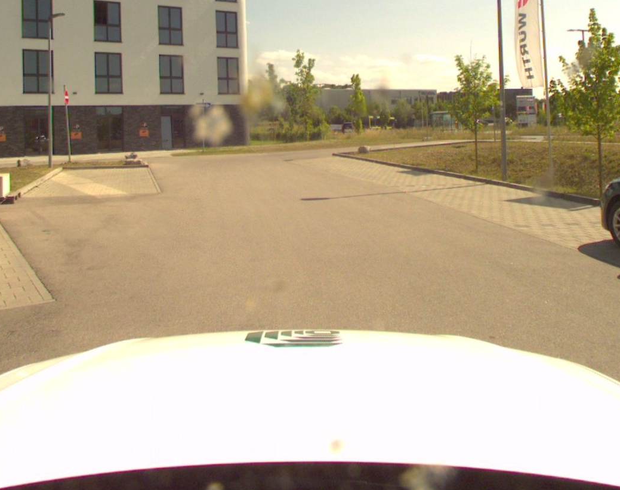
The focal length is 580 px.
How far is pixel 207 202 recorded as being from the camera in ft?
37.6

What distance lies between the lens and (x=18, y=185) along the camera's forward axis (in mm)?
14616

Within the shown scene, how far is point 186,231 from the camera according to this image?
26.8 feet

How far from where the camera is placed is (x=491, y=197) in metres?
11.9

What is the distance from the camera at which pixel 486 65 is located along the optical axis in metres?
22.5

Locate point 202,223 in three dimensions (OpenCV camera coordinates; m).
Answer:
(-1.66, -0.33, 8.86)

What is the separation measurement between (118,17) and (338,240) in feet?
105

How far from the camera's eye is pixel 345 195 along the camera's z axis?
1239 centimetres

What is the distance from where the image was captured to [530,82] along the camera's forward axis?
68.3 ft

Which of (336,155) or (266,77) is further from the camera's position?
(266,77)

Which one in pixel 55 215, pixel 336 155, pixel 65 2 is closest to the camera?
pixel 55 215

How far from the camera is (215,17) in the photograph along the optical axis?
36904 mm

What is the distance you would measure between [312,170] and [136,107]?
19.9 meters

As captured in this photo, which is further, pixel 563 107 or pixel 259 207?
pixel 563 107

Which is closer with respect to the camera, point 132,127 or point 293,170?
point 293,170

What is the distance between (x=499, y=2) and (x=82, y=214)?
1123 centimetres

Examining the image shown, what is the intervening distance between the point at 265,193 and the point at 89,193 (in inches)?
165

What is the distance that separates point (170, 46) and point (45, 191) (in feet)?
81.8

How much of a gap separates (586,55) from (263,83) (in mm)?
35082

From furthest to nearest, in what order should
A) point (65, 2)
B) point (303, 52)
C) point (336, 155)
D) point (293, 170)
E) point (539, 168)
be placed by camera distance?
point (303, 52) > point (65, 2) > point (336, 155) > point (539, 168) > point (293, 170)

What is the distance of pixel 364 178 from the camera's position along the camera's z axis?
54.0ft

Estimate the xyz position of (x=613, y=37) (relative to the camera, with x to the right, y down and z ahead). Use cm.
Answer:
(854, -574, 1588)

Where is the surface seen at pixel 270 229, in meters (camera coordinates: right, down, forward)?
(-0.60, -0.23, 8.32)
